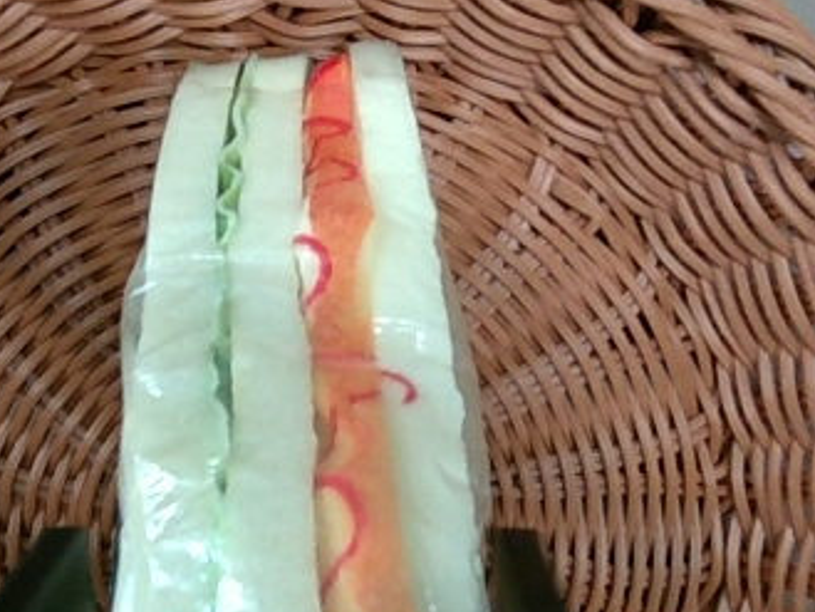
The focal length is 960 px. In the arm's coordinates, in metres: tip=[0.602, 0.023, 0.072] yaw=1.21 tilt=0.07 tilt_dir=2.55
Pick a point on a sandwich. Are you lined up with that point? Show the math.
Sandwich: pixel (300, 469)
Spot straight below the gripper: (297, 565)
Offset right in the picture ≈ 0.002 m
Offset up in the picture ≈ 0.024 m
Picture right, in the arm's axes = (cos(yaw), sin(yaw)) = (cos(1.21), sin(1.21)) = (0.353, 0.936)
Picture up, in the arm's axes = (-sin(yaw), cos(yaw)) = (-0.936, 0.353)
Move = offset right × picture right + offset up × picture up = 0.002 × (0.353, 0.936) + 0.024 × (-0.936, 0.353) = (-0.022, 0.010) m
Target = tip + move = (0.602, 0.023) + (-0.022, 0.010) = (0.580, 0.033) m
Length of the move = √((-0.022)² + 0.010²) = 0.024 m
Lined up (within 0.02 m)? 0.024 ≥ 0.02, so no
